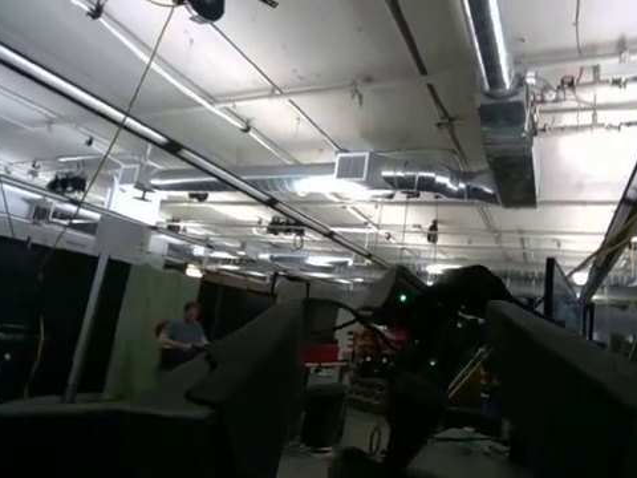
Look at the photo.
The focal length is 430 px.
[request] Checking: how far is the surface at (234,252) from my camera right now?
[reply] 543.1 cm.
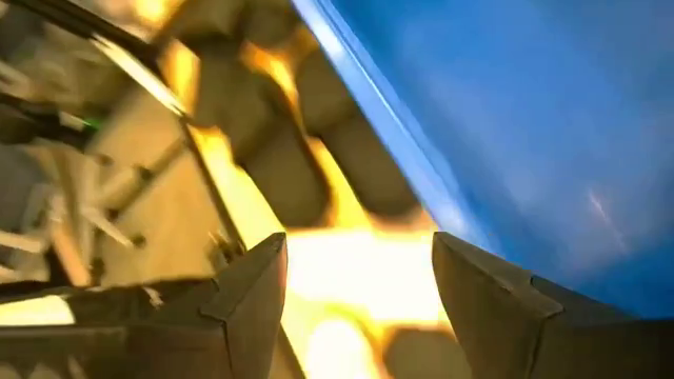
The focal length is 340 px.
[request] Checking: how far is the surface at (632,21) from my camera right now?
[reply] 32.1 cm.
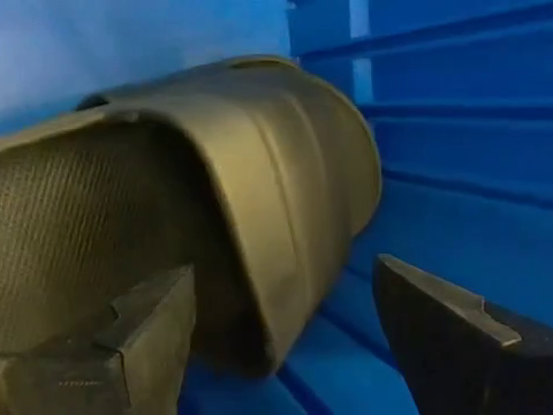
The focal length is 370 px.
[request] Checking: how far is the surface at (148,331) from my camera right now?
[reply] 6.6 cm.
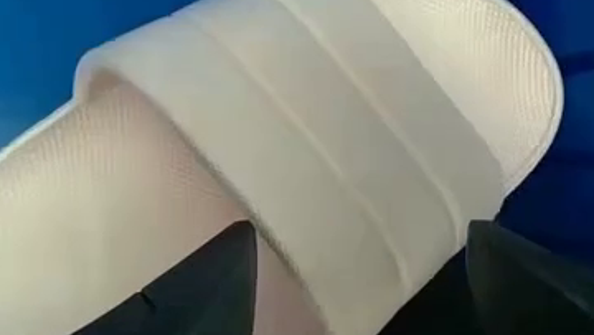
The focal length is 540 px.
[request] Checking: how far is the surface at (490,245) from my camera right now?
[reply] 9.5 cm.
